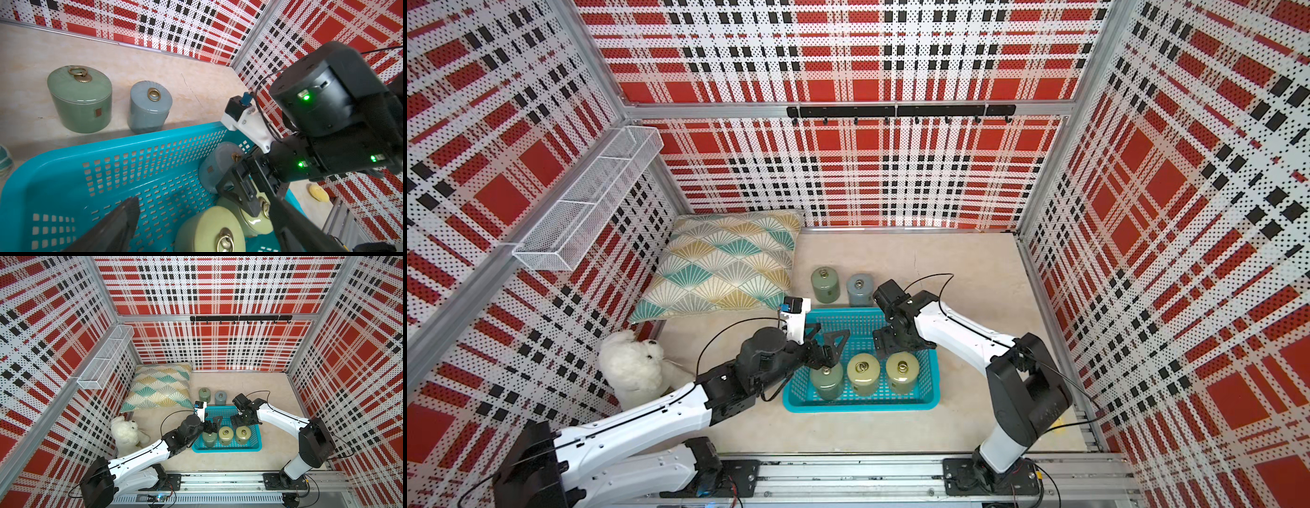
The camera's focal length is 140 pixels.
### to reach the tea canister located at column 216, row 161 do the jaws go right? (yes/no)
Yes.

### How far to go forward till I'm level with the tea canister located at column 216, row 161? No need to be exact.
Around 0.14 m.

